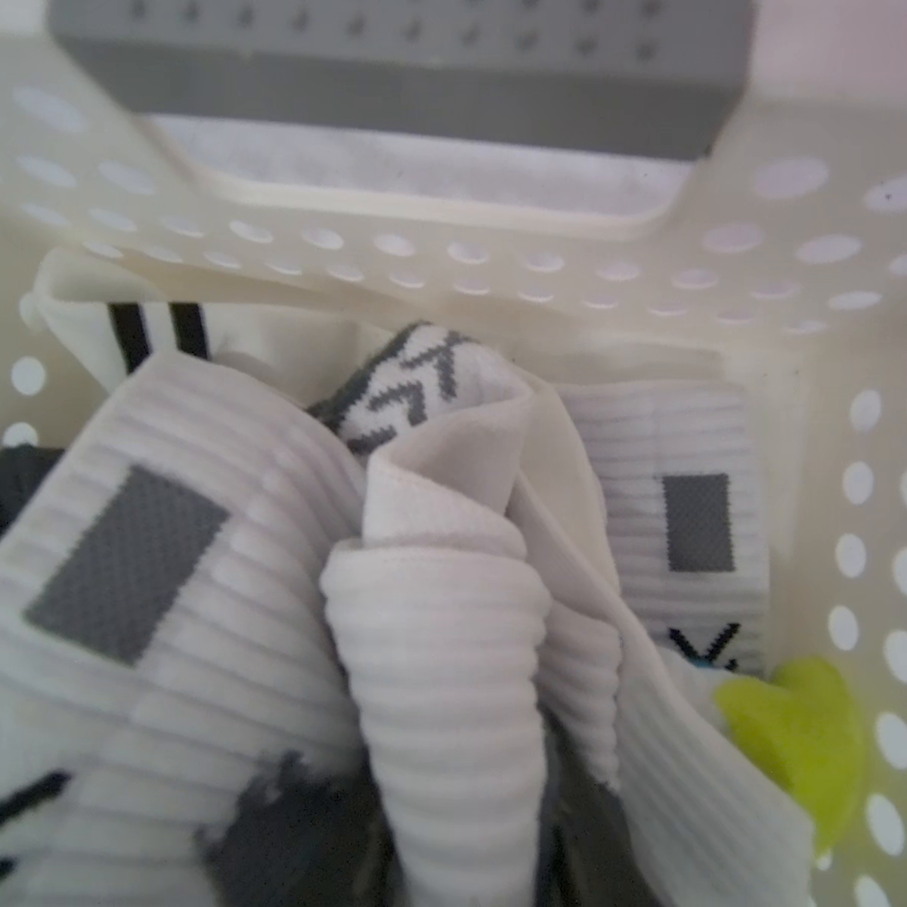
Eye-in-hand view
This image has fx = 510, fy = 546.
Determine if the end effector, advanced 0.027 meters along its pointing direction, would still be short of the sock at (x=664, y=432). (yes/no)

yes

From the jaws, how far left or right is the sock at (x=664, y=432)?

right by 0.046 meters

